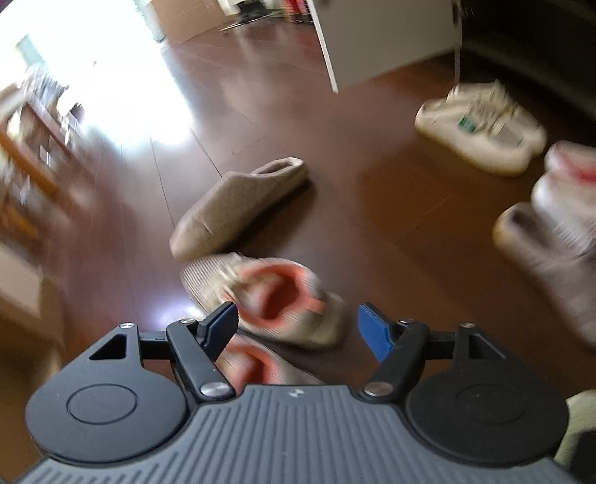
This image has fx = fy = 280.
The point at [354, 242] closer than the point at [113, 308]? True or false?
True.

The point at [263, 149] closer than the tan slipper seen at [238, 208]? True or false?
False.

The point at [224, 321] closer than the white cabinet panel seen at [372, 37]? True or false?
True.

